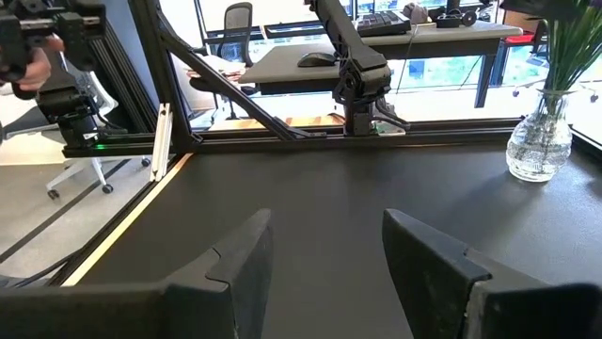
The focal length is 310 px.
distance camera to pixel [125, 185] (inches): 86.9
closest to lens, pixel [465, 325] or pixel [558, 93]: pixel [465, 325]
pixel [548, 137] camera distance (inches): 15.9
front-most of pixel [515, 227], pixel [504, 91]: pixel [515, 227]
